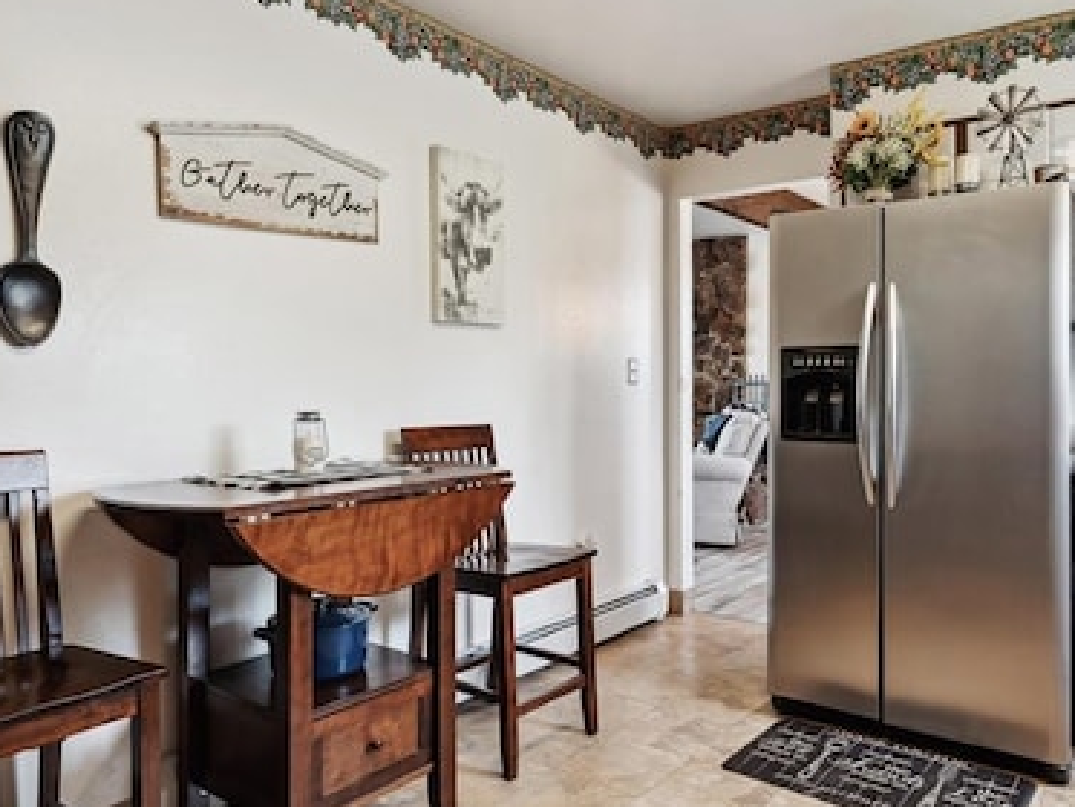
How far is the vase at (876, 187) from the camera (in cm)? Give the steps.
Opposite edges: (840, 193), (922, 185)
Actual size ≈ 26.2 cm
Size in pixels = √((922 - 840)² + (193 - 185)²) = 82 px
Focal length ≈ 840 px
Distance from the camera = focal length · actual size / size in pixels = 840 · 26.2 / 82 = 268.4 cm
